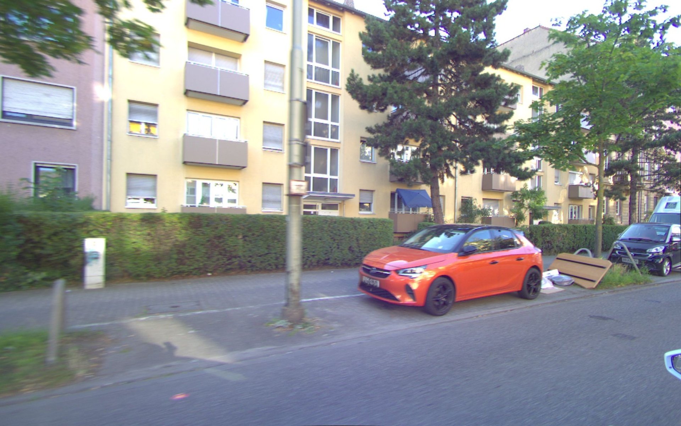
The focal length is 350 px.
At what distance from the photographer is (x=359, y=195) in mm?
19261

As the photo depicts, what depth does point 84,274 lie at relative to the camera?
757cm

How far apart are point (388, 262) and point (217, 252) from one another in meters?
4.54

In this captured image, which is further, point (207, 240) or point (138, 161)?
point (138, 161)

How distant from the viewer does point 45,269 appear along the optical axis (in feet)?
23.3

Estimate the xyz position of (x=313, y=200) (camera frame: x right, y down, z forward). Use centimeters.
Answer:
(-154, -78, 1801)

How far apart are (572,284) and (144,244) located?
32.3 feet

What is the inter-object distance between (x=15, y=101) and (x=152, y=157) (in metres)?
4.46

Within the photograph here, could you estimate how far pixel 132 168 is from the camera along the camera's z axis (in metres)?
13.7

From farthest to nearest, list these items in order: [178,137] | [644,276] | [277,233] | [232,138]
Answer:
[232,138] > [178,137] > [644,276] > [277,233]

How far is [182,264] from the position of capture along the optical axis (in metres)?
7.98

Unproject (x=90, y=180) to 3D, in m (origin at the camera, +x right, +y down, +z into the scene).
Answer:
(-9.48, -1.26, 13.13)

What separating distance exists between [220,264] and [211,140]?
714 centimetres

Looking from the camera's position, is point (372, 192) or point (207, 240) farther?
point (372, 192)

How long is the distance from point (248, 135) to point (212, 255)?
8.93 m

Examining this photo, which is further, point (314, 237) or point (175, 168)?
point (175, 168)

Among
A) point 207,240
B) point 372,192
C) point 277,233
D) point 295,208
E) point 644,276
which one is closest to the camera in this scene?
point 295,208

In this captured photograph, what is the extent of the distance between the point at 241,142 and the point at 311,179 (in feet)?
14.1

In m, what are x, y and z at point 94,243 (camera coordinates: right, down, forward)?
(-4.92, 0.53, 6.91)

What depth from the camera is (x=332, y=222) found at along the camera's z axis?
31.6 feet

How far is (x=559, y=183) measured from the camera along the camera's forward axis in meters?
29.0

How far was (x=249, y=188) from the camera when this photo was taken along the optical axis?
16.0m

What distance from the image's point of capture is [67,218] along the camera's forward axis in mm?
7014
